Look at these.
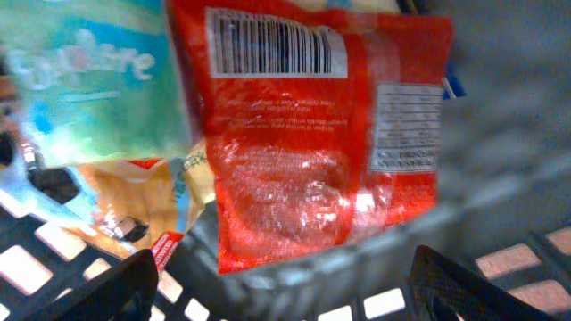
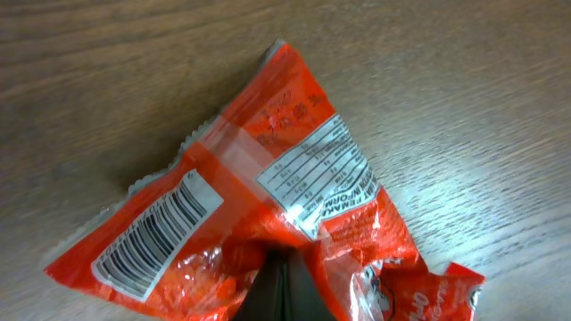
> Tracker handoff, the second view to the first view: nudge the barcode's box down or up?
up
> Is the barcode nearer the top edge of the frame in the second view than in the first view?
no
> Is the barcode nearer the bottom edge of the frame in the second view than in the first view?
yes
